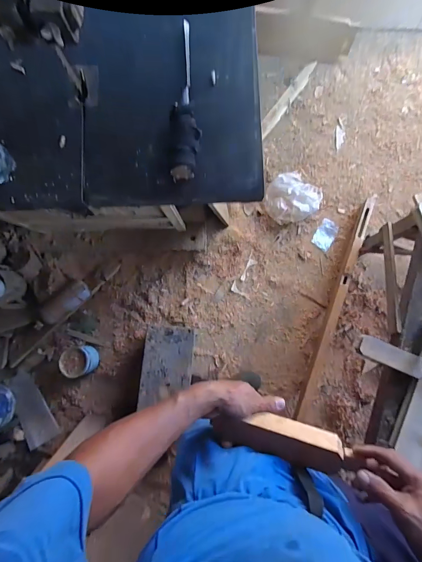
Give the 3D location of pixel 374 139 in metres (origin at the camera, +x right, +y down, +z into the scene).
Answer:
(0.757, -0.654, 1.478)

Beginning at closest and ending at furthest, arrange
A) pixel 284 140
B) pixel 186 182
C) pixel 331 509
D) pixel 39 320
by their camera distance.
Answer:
pixel 331 509
pixel 186 182
pixel 39 320
pixel 284 140

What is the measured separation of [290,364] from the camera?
131.4cm

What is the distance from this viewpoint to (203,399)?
448 millimetres

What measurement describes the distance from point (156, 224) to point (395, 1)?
5.355ft

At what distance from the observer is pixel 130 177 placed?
21.01 inches

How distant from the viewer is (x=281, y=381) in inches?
51.23

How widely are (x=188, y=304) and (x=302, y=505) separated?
993 millimetres

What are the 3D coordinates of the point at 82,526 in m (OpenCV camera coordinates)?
(-0.103, 0.197, 0.257)

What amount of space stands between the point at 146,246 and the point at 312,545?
1.169 metres

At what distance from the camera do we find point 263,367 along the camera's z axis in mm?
1309

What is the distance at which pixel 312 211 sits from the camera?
1.354 metres

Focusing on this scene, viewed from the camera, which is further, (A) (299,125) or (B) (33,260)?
(A) (299,125)

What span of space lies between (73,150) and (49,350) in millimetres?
1029

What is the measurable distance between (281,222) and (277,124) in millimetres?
480

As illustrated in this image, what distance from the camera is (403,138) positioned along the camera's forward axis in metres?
1.480

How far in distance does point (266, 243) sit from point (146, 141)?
0.930 meters

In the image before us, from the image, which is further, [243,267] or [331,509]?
[243,267]

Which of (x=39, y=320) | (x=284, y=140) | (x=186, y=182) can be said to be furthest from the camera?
(x=284, y=140)

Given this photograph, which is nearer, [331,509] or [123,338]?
[331,509]

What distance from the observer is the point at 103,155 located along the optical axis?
538mm

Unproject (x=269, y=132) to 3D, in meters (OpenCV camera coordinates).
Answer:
(0.266, -0.681, 1.461)

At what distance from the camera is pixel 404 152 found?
57.78 inches
